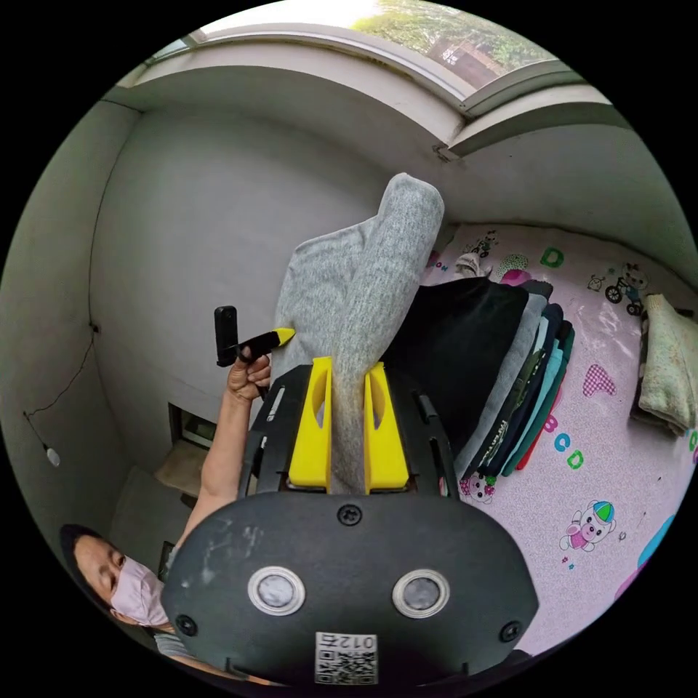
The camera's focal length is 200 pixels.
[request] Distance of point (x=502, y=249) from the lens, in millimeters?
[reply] Point (x=502, y=249) sits 743 millimeters from the camera.
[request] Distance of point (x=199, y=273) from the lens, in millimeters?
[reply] Point (x=199, y=273) sits 1055 millimeters from the camera.
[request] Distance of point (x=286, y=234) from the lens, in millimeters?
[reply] Point (x=286, y=234) sits 1032 millimeters from the camera.
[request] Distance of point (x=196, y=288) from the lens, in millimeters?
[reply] Point (x=196, y=288) sits 1103 millimeters from the camera.
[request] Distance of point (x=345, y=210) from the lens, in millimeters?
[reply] Point (x=345, y=210) sits 994 millimeters from the camera.
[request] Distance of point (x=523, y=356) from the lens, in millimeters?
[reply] Point (x=523, y=356) sits 271 millimeters from the camera.
